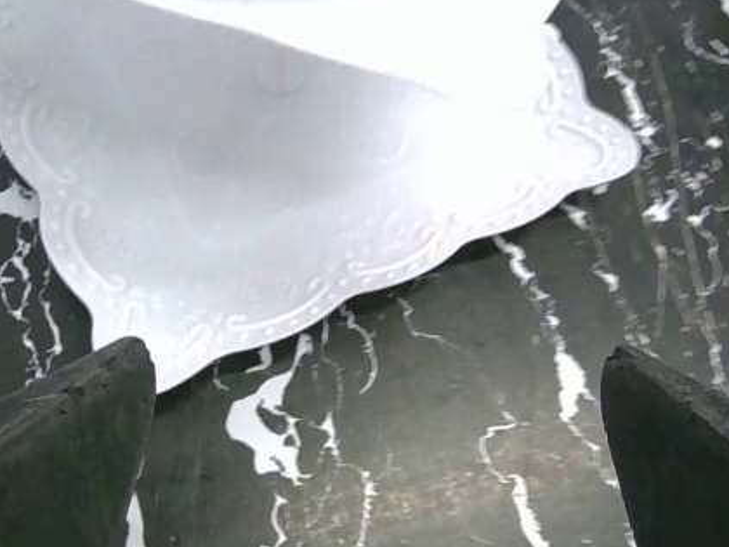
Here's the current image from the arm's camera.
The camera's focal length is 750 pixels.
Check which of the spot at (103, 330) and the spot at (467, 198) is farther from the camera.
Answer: The spot at (467, 198).
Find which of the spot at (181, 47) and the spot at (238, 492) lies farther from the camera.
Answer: The spot at (181, 47).
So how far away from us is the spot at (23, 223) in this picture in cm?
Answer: 31.1 cm.
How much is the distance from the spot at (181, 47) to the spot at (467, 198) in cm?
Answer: 15.4 cm.
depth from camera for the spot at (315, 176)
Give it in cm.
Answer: 33.1 cm.
